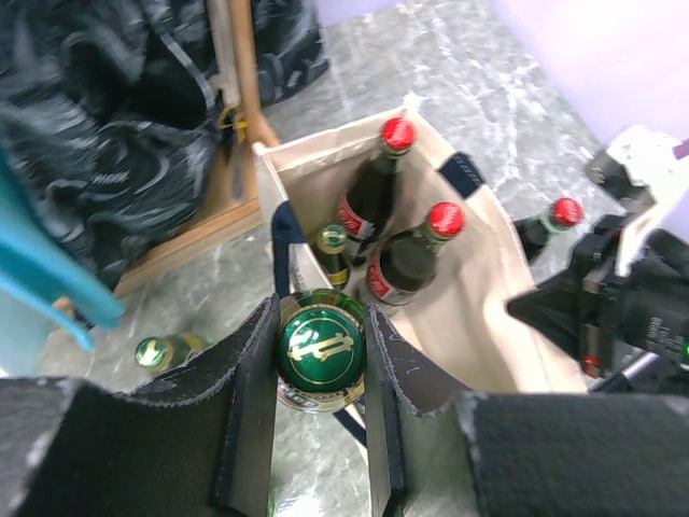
Estimate the distance that separates the bag @ (474,312) and the spot at (377,282).
Answer: 10.2 cm
How far does the spot at (406,255) lie from the point of view of this shot?
Answer: 38.0 cm
Depth comparison between the bag @ (474,312) and the spot at (654,109): which is farther?
Answer: The spot at (654,109)
How far is the spot at (271,43) from where the picture was taken?
Answer: 59.0 cm
So how far away from us is the spot at (321,199) in this picture?
Answer: 47.2 cm
Give the 3D distance separating the spot at (321,199) and the spot at (654,109).
Answer: 56.7 cm
